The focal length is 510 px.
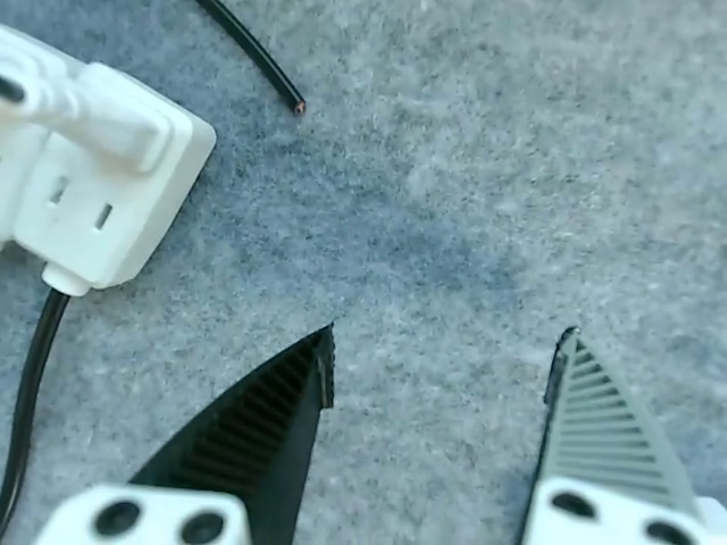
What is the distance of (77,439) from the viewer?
181mm

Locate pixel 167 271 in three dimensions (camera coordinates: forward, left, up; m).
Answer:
(0.176, 0.066, 0.001)

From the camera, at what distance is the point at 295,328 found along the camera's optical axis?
0.17 meters

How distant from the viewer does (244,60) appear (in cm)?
17.3

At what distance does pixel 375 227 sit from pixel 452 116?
0.04 meters

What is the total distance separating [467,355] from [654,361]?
6.1 centimetres

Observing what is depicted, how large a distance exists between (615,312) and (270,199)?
120 millimetres

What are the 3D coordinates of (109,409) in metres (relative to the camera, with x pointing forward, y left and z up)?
(0.179, 0.088, -0.047)

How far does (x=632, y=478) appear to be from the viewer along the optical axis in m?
0.08

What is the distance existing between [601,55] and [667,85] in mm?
24

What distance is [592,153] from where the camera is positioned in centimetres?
16.8

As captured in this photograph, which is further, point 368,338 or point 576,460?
point 368,338

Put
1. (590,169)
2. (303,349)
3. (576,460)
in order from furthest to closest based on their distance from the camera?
(590,169)
(303,349)
(576,460)

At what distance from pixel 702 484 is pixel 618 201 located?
3.85 inches

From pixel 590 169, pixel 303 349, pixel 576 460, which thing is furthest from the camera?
pixel 590 169

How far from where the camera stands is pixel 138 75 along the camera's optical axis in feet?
0.57

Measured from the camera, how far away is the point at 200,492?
0.08 metres

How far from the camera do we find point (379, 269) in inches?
6.77

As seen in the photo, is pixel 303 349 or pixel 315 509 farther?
pixel 315 509

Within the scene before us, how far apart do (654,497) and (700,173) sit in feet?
0.42

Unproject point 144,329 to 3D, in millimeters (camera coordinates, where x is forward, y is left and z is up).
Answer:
(177, 75, -19)

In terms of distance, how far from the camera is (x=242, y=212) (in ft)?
0.57

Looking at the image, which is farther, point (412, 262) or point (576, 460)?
point (412, 262)
